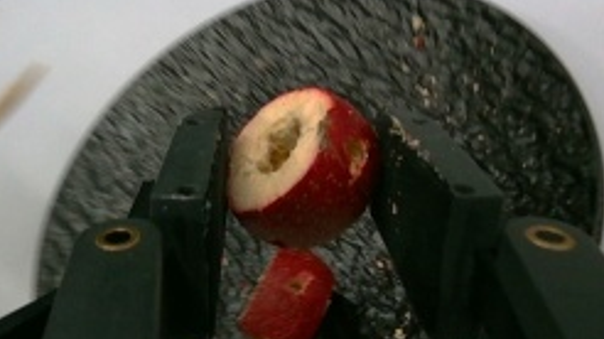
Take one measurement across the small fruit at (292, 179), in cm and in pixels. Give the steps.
True size: about 2.7 cm
Endpoints: (246, 226), (358, 113)
Size in the image = sqrt((358 - 246)^2 + (226 - 113)^2) = 159 px
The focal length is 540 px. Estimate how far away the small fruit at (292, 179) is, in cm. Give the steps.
Distance from the camera = focal length * true size / size in the image = 540 * 2.7 / 159 = 9.2 cm
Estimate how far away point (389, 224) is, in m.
0.091
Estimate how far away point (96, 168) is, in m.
0.246
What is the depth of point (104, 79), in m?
0.331
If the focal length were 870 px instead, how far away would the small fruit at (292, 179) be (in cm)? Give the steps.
Distance from the camera = focal length * true size / size in the image = 870 * 2.7 / 159 = 14.8 cm
